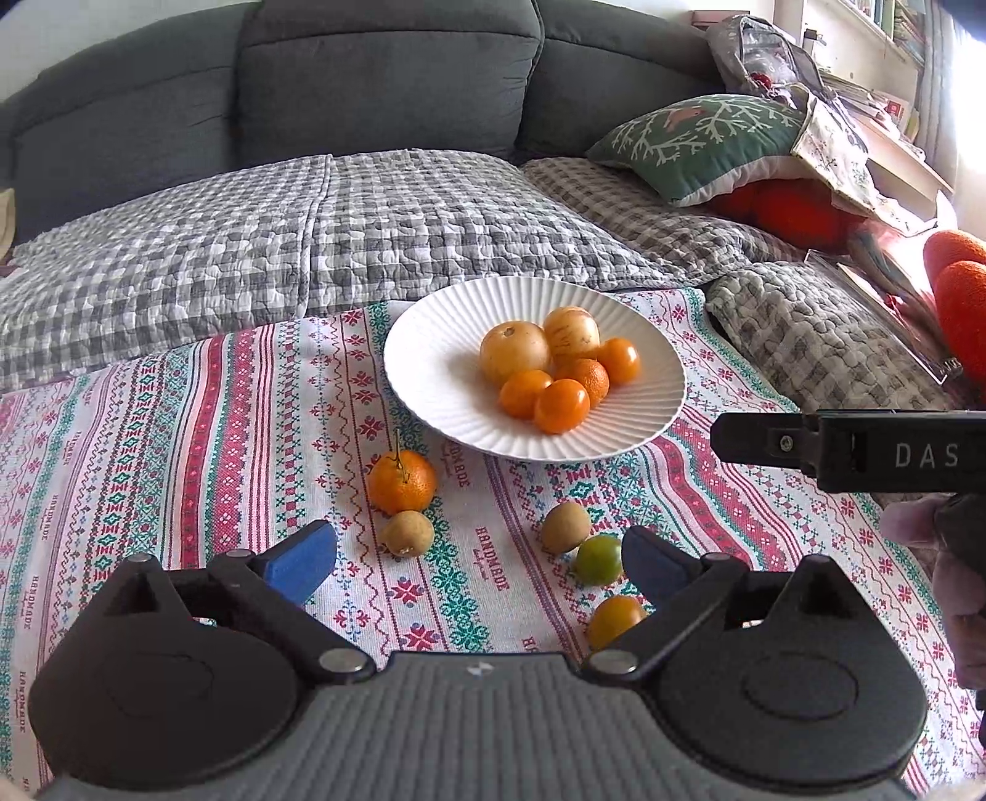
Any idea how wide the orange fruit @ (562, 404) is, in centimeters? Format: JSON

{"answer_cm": 3.7}

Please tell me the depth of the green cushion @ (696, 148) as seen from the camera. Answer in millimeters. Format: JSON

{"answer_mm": 479}

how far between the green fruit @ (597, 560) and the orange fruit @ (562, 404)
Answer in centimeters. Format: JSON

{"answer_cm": 9.7}

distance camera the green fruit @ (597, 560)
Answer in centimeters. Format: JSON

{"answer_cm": 22.5}

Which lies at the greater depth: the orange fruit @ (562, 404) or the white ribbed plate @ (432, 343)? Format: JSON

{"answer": "white ribbed plate"}

